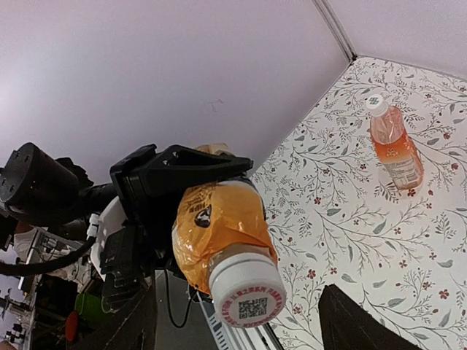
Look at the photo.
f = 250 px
> For the white cap near x=245, y=282 to reach the bottle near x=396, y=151, which depth direction relative to the camera is needed: farther or closer?
farther
> If the bottle moves right, does it get farther from the gripper? Write 1 for yes and 0 for no.
1
> Which way, left or right, should the bottle be dragged across the image to reach the white cap near x=245, y=282?
left
> In the image, should the bottle move up or down to reach the white cap near x=245, y=282?
down
